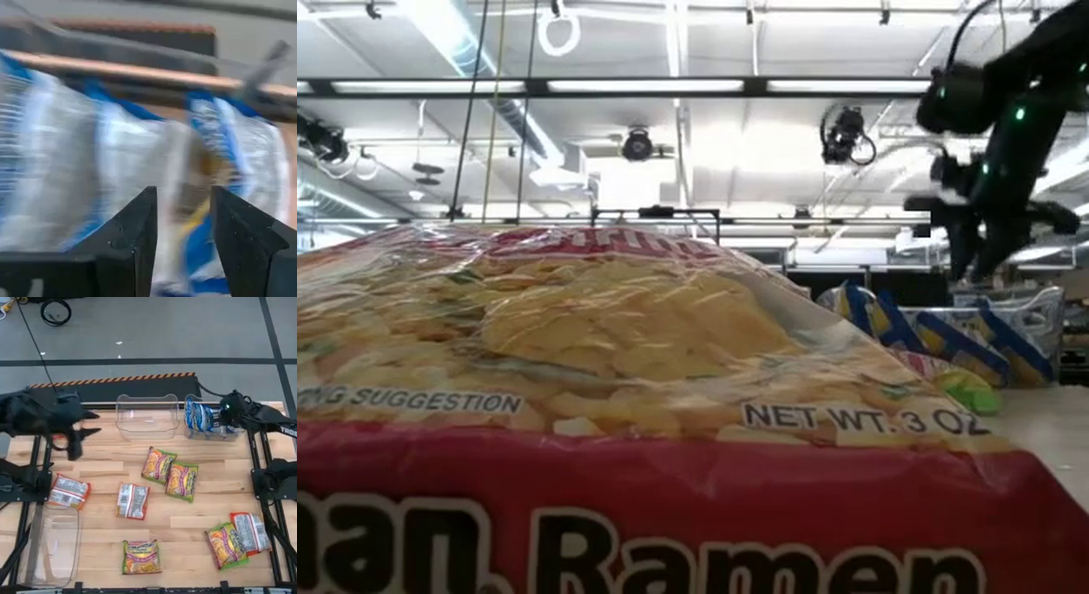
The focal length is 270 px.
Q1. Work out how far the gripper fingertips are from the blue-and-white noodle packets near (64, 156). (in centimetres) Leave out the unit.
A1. 9.4

